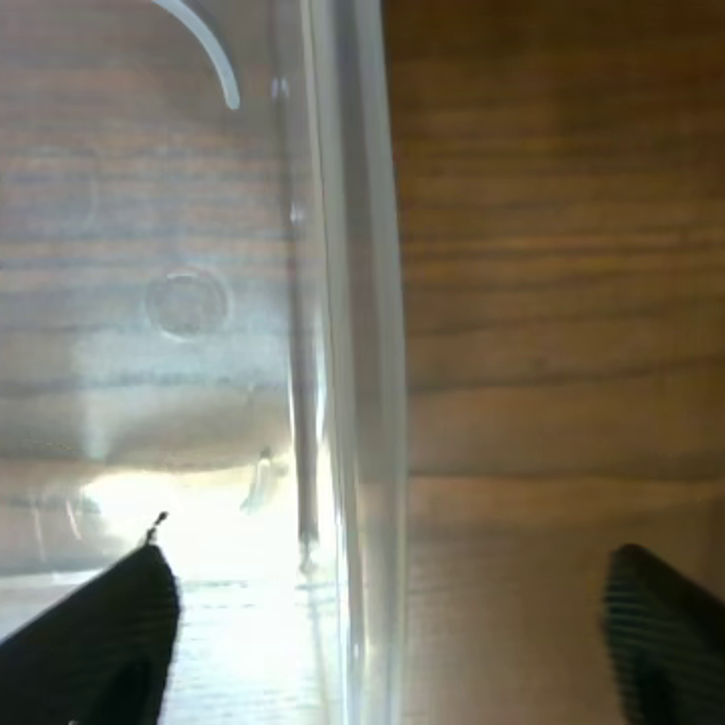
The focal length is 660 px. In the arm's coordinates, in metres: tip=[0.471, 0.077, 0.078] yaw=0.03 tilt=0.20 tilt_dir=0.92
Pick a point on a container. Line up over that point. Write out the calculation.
Container: pixel (77, 280)
Going straight down, the gripper lands at: (347, 402)
Gap right in the picture: about -0.067 m
Gap up in the picture: about 0.034 m
Picture right, in the arm's axes = (cos(yaw), sin(yaw)) = (cos(0.03), sin(0.03)) = (1.000, 0.030)
Picture up, in the arm's axes = (-sin(yaw), cos(yaw)) = (-0.030, 1.000)
Move = gap right * picture right + gap up * picture up = -0.067 * (1.000, 0.030) + 0.034 * (-0.030, 1.000) = (-0.068, 0.032) m
Goal = tip + move = (0.471, 0.077) + (-0.068, 0.032) = (0.403, 0.109) m
Distance to move = sqrt((-0.068)^2 + 0.032^2) = 0.075 m
Lined up already (within 0.02 m)? 0.075 >= 0.02, so no
